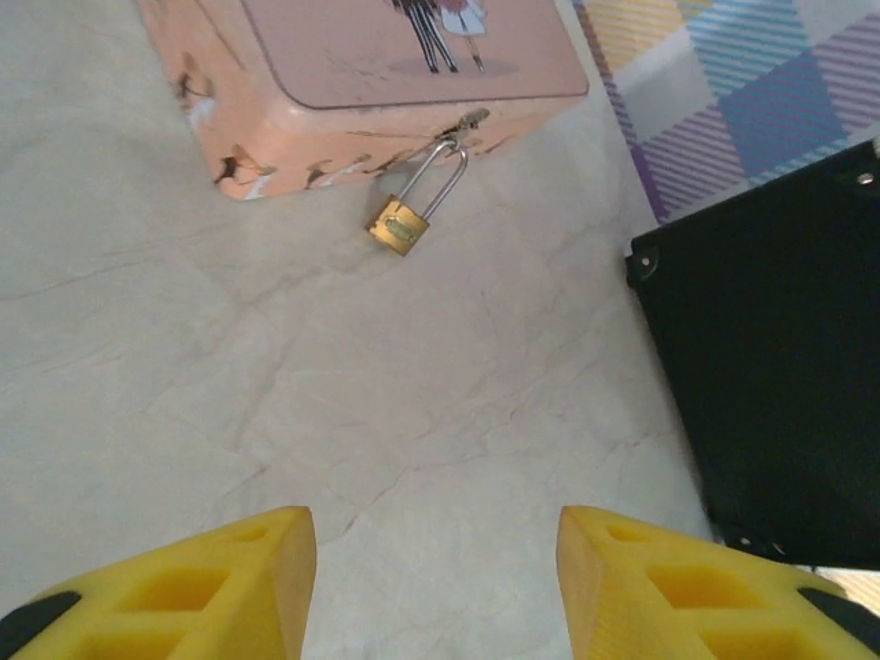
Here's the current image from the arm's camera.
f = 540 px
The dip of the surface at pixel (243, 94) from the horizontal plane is 86 degrees.
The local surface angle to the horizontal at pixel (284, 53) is 1 degree.
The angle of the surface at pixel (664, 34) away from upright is 1 degree.
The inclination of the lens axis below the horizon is 48 degrees.
